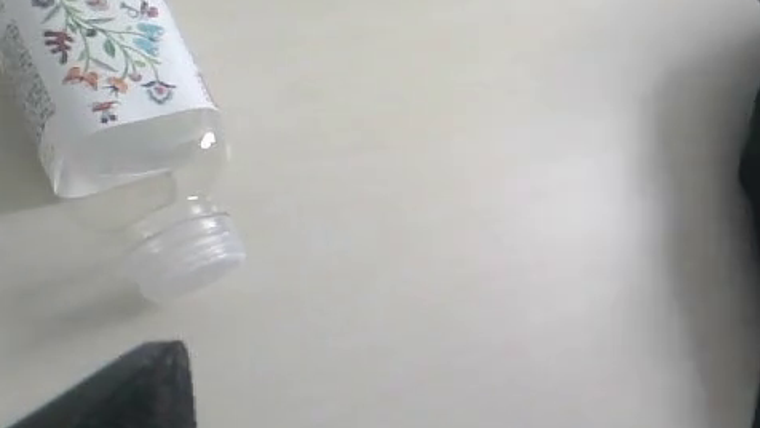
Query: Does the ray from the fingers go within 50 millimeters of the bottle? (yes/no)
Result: No
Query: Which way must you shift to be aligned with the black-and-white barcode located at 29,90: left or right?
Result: Left
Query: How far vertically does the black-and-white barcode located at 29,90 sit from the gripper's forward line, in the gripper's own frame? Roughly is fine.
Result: 8 millimeters up
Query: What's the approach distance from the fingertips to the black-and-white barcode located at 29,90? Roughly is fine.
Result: Approximately 176 millimeters
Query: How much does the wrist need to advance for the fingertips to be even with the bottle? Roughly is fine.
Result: Approximately 175 millimeters
